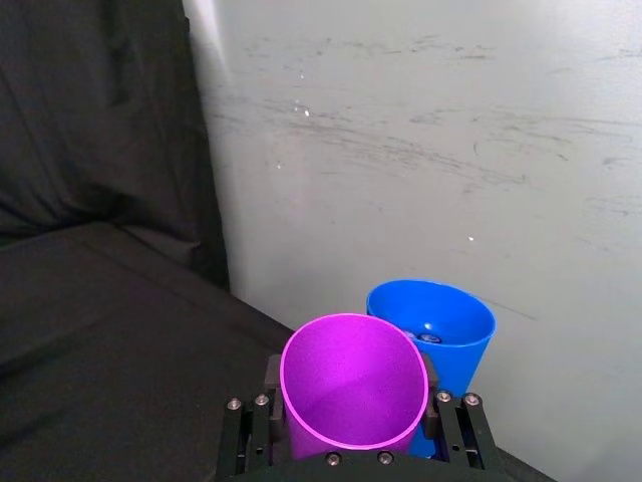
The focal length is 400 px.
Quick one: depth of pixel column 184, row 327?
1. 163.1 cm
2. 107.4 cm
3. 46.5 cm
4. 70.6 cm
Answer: 3.
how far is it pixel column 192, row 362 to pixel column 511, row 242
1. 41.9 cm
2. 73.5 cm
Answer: 1.
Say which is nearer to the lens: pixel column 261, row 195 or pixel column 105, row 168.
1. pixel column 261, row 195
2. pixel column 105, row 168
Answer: 2.
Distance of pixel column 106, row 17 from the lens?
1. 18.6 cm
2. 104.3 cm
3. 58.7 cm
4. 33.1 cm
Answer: 3.
